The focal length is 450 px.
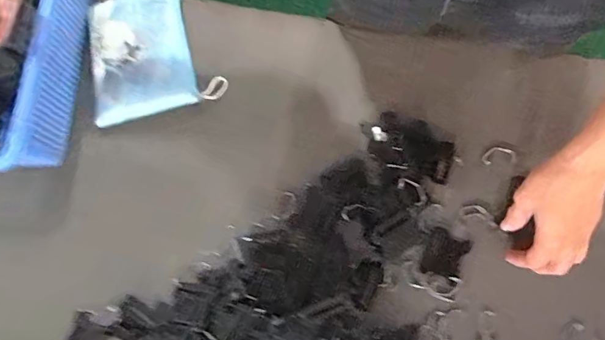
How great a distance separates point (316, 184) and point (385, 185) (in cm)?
7.8

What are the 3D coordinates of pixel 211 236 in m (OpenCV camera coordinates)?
(-0.097, 0.071, 0.518)

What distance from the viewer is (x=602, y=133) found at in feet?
1.03

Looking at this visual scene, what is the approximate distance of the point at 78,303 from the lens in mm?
509

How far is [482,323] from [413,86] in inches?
10.72

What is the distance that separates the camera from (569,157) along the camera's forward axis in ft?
1.09

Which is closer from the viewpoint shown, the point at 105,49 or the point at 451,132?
the point at 451,132

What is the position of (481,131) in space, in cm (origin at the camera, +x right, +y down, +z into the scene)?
(20.7, -4.5, 49.8)

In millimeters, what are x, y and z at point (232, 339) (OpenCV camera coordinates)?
(-65, 163, 463)

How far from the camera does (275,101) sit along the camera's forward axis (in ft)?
1.83

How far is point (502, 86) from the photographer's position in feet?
1.65

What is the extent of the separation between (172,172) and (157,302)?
143mm

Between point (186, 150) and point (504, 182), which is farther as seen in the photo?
point (186, 150)

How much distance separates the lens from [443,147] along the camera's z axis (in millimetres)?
499

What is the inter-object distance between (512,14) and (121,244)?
45.9cm

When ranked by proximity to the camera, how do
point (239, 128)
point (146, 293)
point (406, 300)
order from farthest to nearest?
point (239, 128) → point (146, 293) → point (406, 300)

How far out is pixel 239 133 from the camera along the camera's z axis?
562mm

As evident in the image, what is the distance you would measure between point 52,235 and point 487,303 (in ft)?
1.52

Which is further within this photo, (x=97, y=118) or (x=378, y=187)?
(x=97, y=118)

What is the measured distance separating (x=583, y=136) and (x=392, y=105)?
23.3 centimetres

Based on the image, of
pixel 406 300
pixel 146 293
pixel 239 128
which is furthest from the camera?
pixel 239 128

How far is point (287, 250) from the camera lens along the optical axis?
0.49 metres

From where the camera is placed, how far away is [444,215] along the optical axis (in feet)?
1.57
